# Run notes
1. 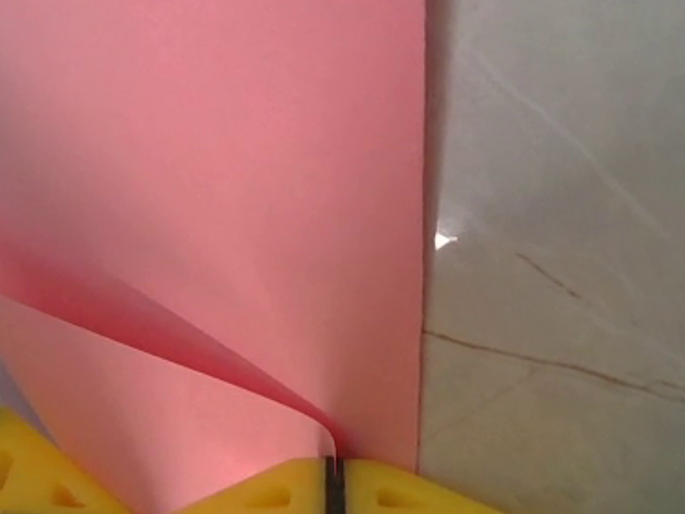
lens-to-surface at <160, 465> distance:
11.1 cm
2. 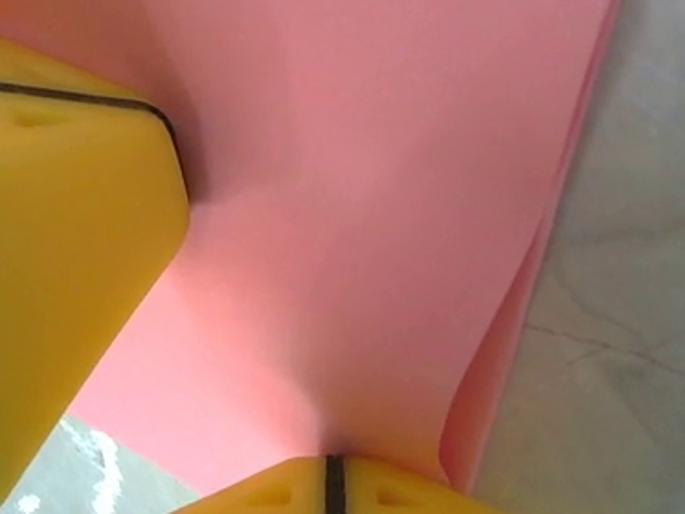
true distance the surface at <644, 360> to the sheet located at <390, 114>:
3.2 cm
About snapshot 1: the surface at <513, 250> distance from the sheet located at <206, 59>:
3.8 cm
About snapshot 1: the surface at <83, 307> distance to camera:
11.3 cm
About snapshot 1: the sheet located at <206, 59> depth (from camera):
7.7 cm
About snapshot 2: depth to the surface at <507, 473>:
8.1 cm
